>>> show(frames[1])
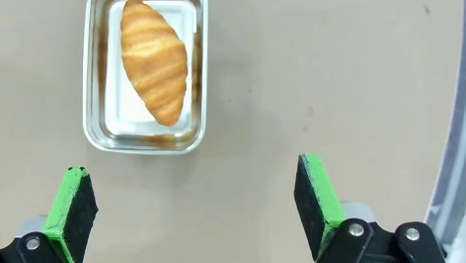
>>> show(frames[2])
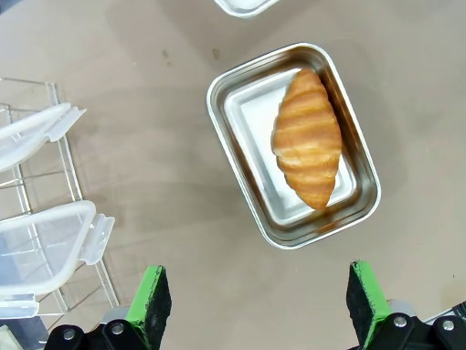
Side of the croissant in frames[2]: right.
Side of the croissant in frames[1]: left.
